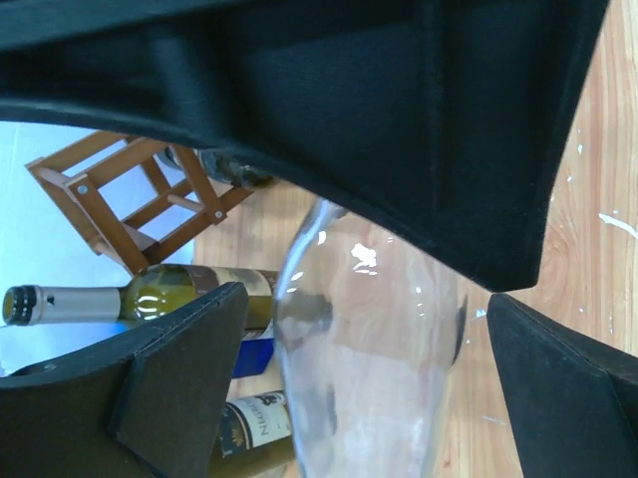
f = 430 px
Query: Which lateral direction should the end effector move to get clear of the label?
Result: right
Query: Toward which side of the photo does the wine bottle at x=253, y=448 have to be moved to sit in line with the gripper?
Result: right
